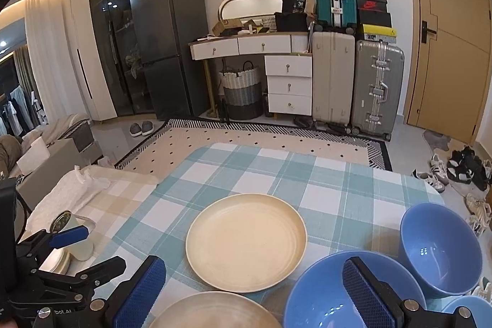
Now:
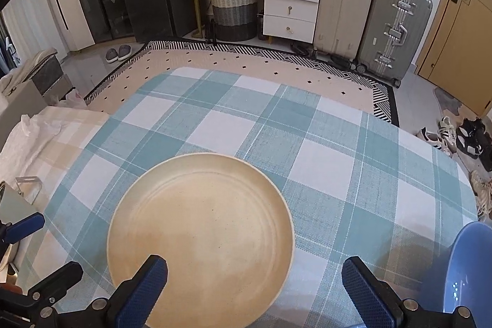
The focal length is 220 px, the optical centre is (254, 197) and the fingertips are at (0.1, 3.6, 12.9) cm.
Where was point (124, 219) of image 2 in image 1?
[196, 234]
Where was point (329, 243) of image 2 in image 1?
[329, 238]
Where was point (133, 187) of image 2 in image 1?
[200, 216]
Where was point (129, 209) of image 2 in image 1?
[199, 228]
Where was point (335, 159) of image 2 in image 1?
[329, 193]
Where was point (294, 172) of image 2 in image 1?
[303, 203]
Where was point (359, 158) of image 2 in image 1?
[344, 190]
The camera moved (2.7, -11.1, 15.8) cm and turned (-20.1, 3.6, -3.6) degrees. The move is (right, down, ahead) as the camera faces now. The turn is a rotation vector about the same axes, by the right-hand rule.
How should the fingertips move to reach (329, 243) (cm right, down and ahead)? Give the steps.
Same point in image 1: (329, 238)
Lens distortion: small
With the camera's turn undone = (329, 238) rotated by (20.1, -3.6, 3.6) degrees = (313, 164)
Parallax in y = 164 - 243 = -79 px
Pixels from centre = 164 - 197 = -33 px
Depth = (focal length · move down - pixels from centre · move ahead) / parallax = (220 · (-11.1) - (-33) · 15.8) / (-79) = (-2442 - (-521.4)) / (-79) = -1920.6 / (-79) = 24.3 cm
Right of the camera ≈ 8.7 cm
Down from the camera ≈ 5.4 cm
From the fingertips = (right, down, depth) - fingertips = (8.7, 5.4, 24.3) - (0.1, 3.6, 12.9) = (8.6, 1.8, 11.4) cm
Would closing now pinch that exact spot? no
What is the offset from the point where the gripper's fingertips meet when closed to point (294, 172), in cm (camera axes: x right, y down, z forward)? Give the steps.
Same point in image 1: (303, 203)
Lens distortion: small
With the camera's turn undone = (303, 203) rotated by (20.1, -3.6, 3.6) degrees = (293, 127)
Parallax in y = 127 - 172 = -45 px
Pixels from centre = 127 - 197 = -70 px
Depth = (focal length · move down - pixels from centre · move ahead) / parallax = (220 · (-11.1) - (-70) · 15.8) / (-45) = (-2442 - (-1106)) / (-45) = -1336 / (-45) = 29.7 cm
Right of the camera = (x - centre x) · depth / focal length = (294 - 254) · 29.7 / 220 = 5.4 cm
Down from the camera = (y - centre y) · depth / focal length = (172 - 197) · 29.7 / 220 = -3.4 cm
From the fingertips = (right, down, depth) - fingertips = (5.4, -3.4, 29.7) - (0.1, 3.6, 12.9) = (5.3, -7.0, 16.8) cm
Would closing now pinch that exact spot? no
